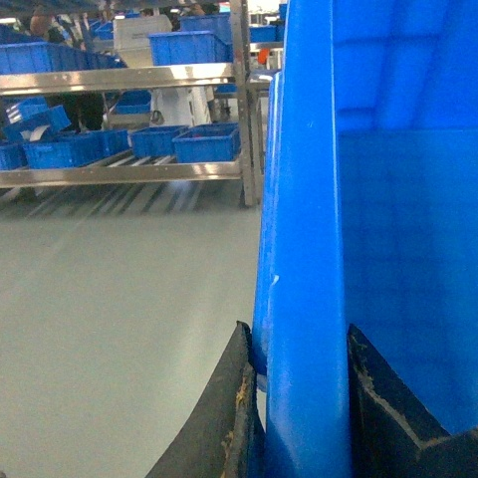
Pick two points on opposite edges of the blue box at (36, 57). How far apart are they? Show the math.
True span ≈ 14.9 cm
Endpoints: (36, 42), (37, 72)
Span in the image = √((37 - 36)² + (72 - 42)²) = 30 px
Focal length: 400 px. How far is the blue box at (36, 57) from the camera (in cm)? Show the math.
Distance from the camera = focal length × true span / span in the image = 400 × 14.9 / 30 = 198.7 cm
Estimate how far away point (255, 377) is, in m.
0.08
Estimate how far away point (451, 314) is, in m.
0.23
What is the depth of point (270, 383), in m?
0.07
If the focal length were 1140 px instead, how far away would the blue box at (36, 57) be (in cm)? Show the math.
Distance from the camera = focal length × true span / span in the image = 1140 × 14.9 / 30 = 566.2 cm
